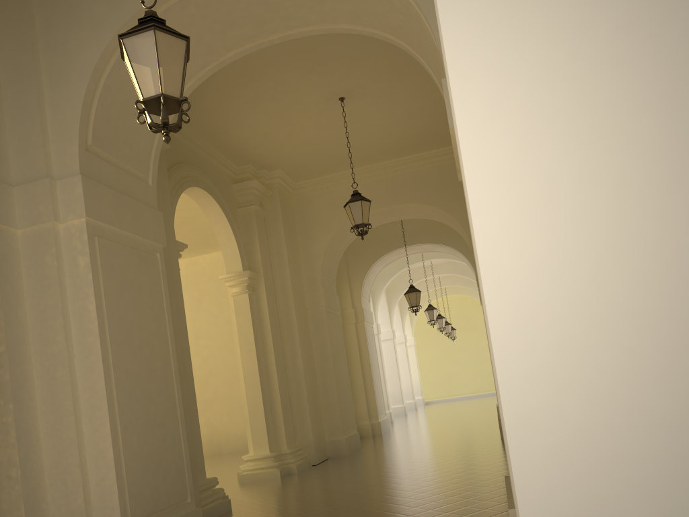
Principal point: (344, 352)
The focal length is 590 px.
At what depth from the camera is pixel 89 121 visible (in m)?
5.99

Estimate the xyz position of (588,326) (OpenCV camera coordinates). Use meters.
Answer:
(0.17, -0.02, 0.42)

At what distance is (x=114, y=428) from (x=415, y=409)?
84.5 feet

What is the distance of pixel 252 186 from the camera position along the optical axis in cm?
1248

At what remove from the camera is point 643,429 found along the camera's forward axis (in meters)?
0.41

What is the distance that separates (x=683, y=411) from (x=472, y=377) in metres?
39.7

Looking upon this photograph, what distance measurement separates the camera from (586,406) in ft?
1.37

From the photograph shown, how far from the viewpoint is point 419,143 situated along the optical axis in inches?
504

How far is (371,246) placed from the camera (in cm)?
1839

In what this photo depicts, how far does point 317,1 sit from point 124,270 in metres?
3.45

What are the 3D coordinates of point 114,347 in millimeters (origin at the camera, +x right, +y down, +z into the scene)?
(-2308, -55, 5901)

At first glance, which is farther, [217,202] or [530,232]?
[217,202]

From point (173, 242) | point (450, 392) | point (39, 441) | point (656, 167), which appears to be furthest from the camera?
point (450, 392)

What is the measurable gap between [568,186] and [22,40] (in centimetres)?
709

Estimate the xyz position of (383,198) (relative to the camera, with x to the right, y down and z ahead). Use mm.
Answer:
(902, -3595, 13736)

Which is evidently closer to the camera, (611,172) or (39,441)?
(611,172)

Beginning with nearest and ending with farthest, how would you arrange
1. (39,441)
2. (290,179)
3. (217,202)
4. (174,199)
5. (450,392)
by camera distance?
1. (39,441)
2. (174,199)
3. (217,202)
4. (290,179)
5. (450,392)

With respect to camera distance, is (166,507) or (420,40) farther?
(166,507)

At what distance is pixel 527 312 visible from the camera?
0.43m

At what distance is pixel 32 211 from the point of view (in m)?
5.76

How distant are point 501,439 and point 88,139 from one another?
9924mm

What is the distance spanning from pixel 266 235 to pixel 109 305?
749cm

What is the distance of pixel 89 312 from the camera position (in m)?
5.73
